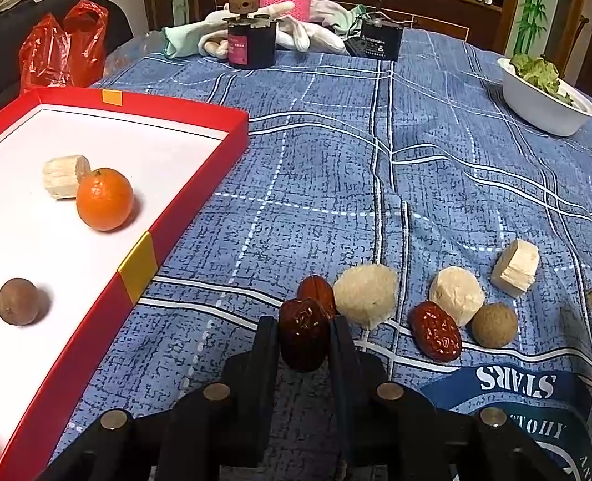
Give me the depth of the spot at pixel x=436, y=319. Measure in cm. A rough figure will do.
About 14 cm
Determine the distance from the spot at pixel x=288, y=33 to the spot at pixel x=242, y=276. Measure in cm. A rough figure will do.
About 35 cm
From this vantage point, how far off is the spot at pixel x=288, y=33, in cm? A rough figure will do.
About 38 cm
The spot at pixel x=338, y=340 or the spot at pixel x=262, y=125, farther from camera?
The spot at pixel x=262, y=125
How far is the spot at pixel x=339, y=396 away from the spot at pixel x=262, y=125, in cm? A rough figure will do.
About 22 cm
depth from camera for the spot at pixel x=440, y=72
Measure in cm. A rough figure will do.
About 38 cm
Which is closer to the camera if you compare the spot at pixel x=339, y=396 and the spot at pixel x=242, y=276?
The spot at pixel x=339, y=396
